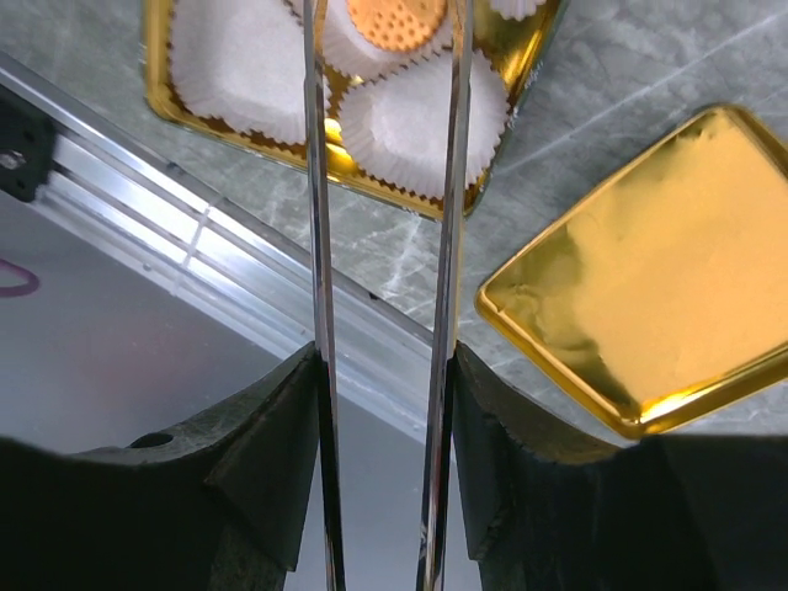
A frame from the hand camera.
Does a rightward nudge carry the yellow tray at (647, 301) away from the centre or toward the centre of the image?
away from the centre
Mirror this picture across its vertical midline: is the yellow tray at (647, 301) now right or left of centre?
left
